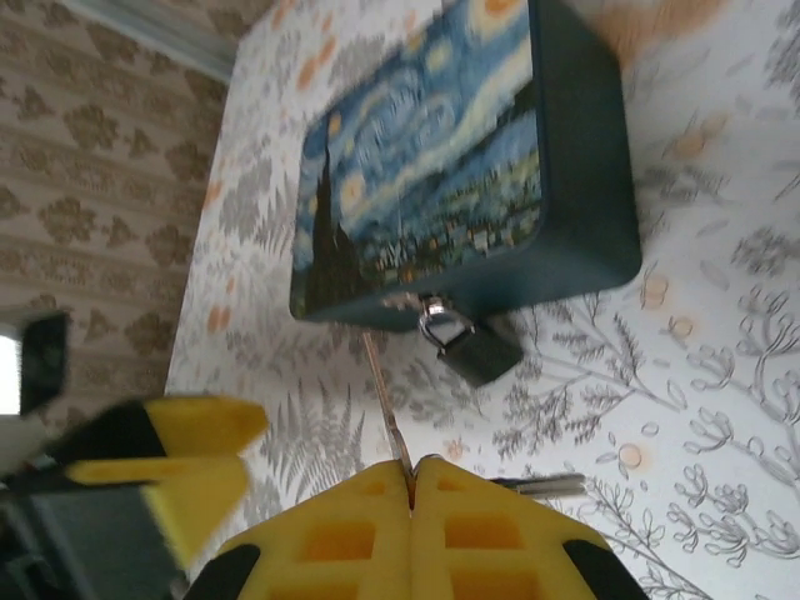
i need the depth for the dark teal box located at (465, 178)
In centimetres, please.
I'd estimate 18.9cm.

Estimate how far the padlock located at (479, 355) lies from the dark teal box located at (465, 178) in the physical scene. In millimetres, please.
Approximately 90mm.

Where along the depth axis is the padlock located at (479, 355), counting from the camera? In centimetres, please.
Estimated at 23.8cm.

